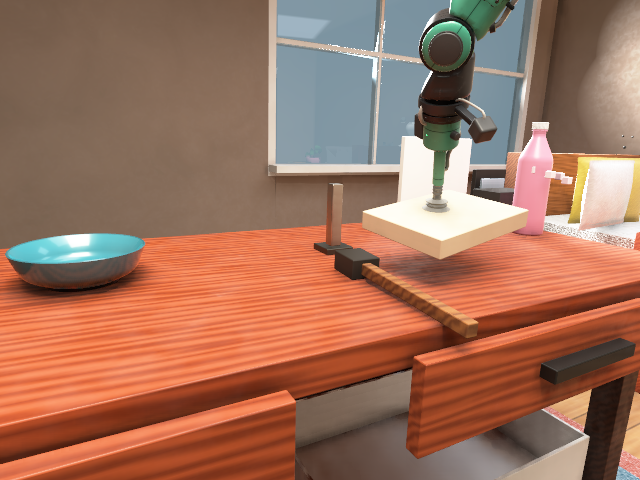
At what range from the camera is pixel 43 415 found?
322 millimetres

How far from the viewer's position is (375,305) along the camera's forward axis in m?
0.558

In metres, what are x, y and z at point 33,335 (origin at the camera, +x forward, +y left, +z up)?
(0.447, 0.295, -0.098)

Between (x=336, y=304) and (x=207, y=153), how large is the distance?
82.53 inches

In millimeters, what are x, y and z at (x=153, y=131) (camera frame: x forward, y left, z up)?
(2306, 885, 577)

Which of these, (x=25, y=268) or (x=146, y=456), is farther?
(x=25, y=268)

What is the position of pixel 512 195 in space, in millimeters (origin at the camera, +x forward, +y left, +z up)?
(1118, -496, 115)

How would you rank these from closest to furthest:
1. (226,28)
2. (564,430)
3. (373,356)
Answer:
(373,356) < (564,430) < (226,28)

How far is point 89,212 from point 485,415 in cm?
224.2

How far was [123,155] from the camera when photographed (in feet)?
7.425

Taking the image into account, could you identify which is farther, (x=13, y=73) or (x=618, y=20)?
(x=618, y=20)

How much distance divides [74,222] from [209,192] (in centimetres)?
70.7

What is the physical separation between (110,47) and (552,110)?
3.331 m

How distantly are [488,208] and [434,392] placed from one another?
14.12 inches

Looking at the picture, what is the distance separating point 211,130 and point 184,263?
1.890 meters

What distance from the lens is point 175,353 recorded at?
0.419m

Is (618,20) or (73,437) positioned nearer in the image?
(73,437)

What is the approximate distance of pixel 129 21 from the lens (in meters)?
2.149

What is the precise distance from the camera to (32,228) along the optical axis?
2142 millimetres

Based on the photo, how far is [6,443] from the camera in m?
0.314

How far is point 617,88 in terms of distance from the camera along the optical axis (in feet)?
10.427

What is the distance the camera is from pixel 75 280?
1.784 feet

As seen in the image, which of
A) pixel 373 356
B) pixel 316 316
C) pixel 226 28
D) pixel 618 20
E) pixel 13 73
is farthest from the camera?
pixel 618 20
